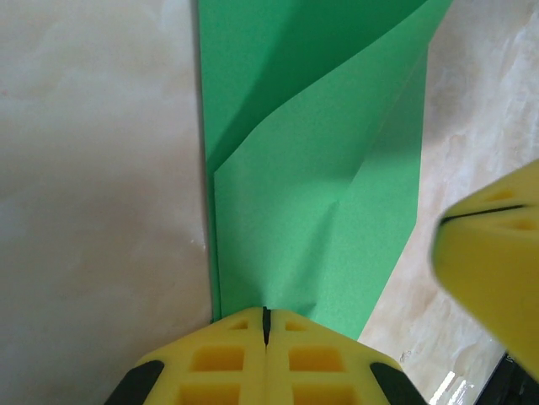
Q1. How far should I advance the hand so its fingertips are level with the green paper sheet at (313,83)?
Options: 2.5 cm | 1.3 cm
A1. 2.5 cm

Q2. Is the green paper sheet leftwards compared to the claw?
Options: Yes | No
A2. No

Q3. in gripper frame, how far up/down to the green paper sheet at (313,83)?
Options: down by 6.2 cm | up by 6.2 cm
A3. up by 6.2 cm

